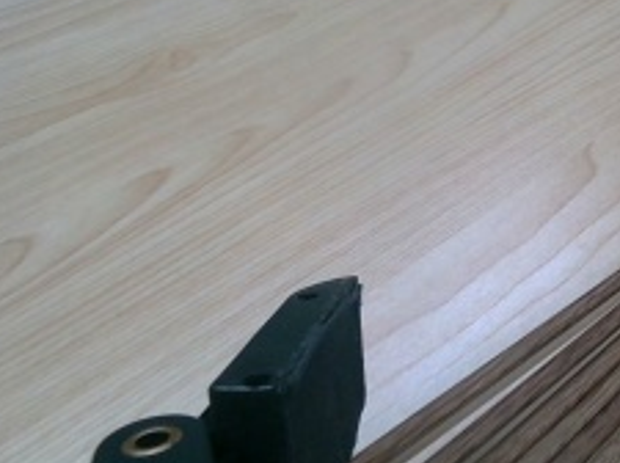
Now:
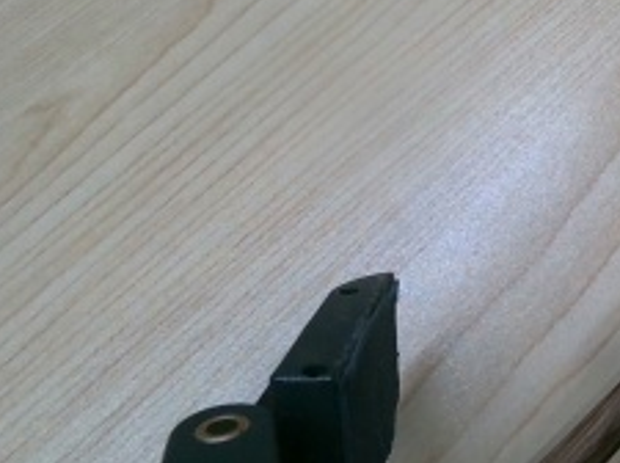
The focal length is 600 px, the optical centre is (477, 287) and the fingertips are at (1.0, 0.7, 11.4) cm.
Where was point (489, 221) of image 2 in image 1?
[479, 233]
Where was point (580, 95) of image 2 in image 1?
[559, 161]
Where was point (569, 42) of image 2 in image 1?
[555, 134]
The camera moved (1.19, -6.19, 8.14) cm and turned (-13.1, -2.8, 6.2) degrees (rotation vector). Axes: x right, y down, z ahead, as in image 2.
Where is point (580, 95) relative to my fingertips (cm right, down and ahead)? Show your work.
Same point in image 1: (559, 161)
Lens distortion: small
Without the rotation = (559, 161) rotated by (13.1, 2.8, -6.2) degrees = (574, -5)
Parallax in y = -5 - 95 = -100 px
Pixels from centre = -5 - 287 = -292 px
Depth = (focal length × move down - pixels from centre × move ahead) / parallax = (600 × (-6.19) - (-292) × 8.14) / (-100) = (-3714 - (-2376.88)) / (-100) = -1337.12 / (-100) = 13.4 cm
Right of the camera = (x - centre x) × depth / focal length = (580 - 477) × 13.4 / 600 = 2.3 cm
Down from the camera = (y - centre y) × depth / focal length = (95 - 287) × 13.4 / 600 = -4.3 cm
Offset = (right, down, depth) - fingertips = (2.3, -4.3, 13.4) - (1.0, 0.7, 11.4) = (1.3, -5.0, 2.0) cm
Would closing now pinch that exact spot? no
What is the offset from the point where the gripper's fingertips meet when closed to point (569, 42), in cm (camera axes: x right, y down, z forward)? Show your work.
Same point in image 1: (555, 134)
Lens distortion: small
Without the rotation = (555, 134) rotated by (13.1, 2.8, -6.2) degrees = (567, -36)
Parallax in y = -36 - 42 = -78 px
Pixels from centre = -36 - 287 = -323 px
Depth = (focal length × move down - pixels from centre × move ahead) / parallax = (600 × (-6.19) - (-323) × 8.14) / (-78) = (-3714 - (-2629.22)) / (-78) = -1084.78 / (-78) = 13.9 cm
Right of the camera = (x - centre x) × depth / focal length = (569 - 477) × 13.9 / 600 = 2.1 cm
Down from the camera = (y - centre y) × depth / focal length = (42 - 287) × 13.9 / 600 = -5.7 cm
Offset = (right, down, depth) - fingertips = (2.1, -5.7, 13.9) - (1.0, 0.7, 11.4) = (1.1, -6.4, 2.5) cm
Would closing now pinch that exact spot? no
